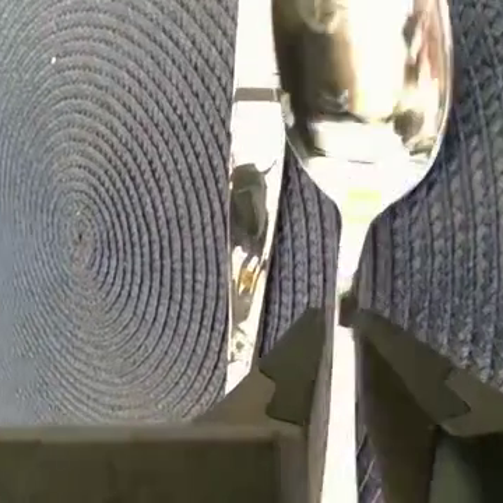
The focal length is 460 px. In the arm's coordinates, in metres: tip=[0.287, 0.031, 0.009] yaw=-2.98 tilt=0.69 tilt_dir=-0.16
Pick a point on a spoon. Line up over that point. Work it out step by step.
Spoon: at (363, 49)
Spot straight below the gripper: (375, 316)
Gap right in the picture: about 0.002 m
Gap up in the picture: about 0.064 m
Picture right, in the arm's axes = (cos(yaw), sin(yaw)) = (cos(-2.98), sin(-2.98)) = (-0.987, -0.161)
Picture up, in the arm's axes = (-sin(yaw), cos(yaw)) = (0.161, -0.987)
Move = gap right * picture right + gap up * picture up = 0.002 * (-0.987, -0.161) + 0.064 * (0.161, -0.987) = (0.008, -0.063) m
New position = tip + move = (0.287, 0.031) + (0.008, -0.063) = (0.295, -0.032) m
Length of the move = sqrt(0.008^2 + (-0.063)^2) = 0.064 m
Lined up to begin with (within 0.02 m)? 0.064 >= 0.02, so no
